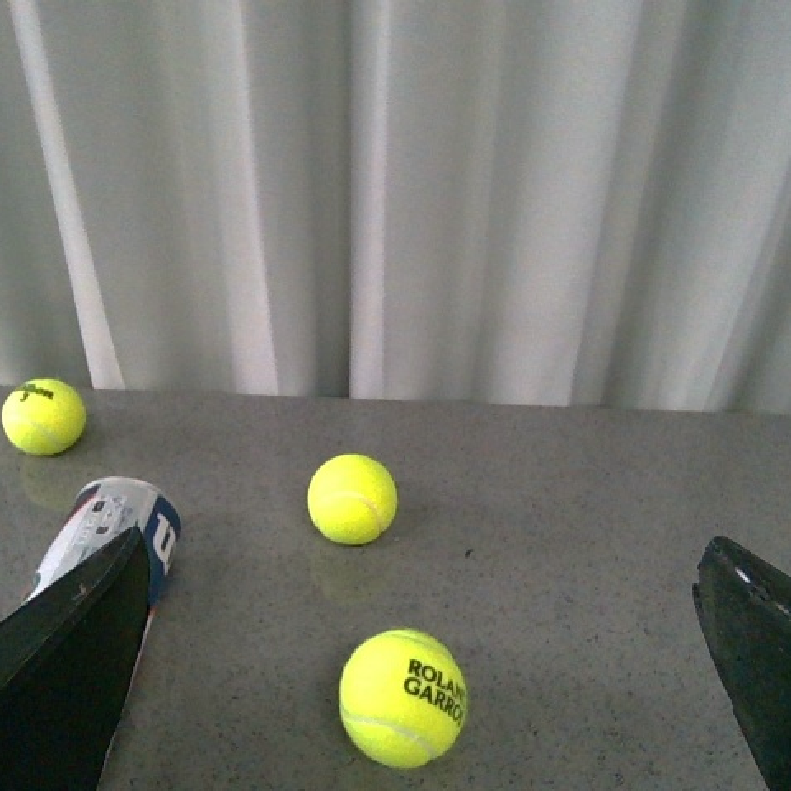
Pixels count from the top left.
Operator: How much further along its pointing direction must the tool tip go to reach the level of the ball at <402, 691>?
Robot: 135 mm
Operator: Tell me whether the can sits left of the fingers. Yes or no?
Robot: yes
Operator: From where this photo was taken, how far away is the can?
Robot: 427 mm
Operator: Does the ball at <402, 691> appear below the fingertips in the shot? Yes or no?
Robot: yes
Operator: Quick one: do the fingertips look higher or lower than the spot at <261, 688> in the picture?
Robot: higher
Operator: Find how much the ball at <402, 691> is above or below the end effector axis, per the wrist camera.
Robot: down 218 mm
